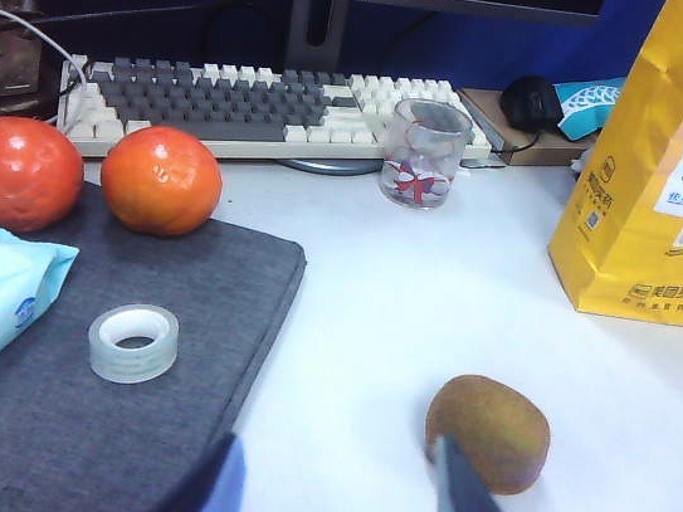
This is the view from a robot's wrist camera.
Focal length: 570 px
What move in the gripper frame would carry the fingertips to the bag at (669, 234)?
right by 0.221 m, down by 0.152 m, forward by 0.321 m
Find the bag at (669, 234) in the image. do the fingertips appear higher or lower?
lower
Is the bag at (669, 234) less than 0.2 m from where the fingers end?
no
